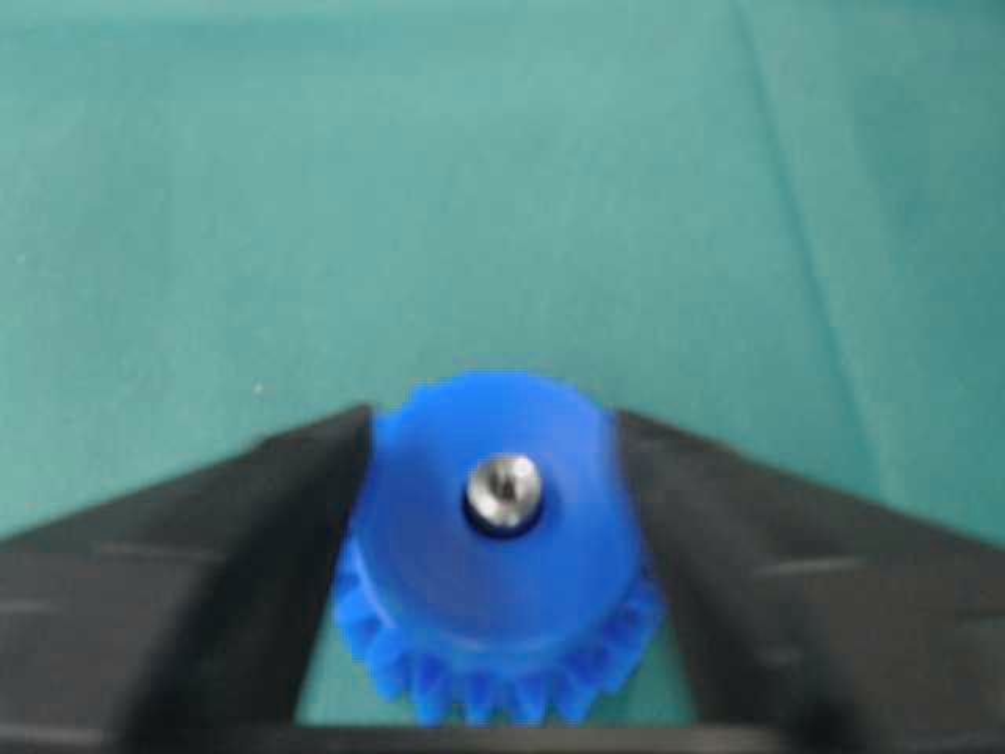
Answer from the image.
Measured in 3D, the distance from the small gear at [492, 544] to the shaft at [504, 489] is 0.9cm.
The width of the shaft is 1.3cm.
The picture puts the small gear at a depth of 16.5cm.
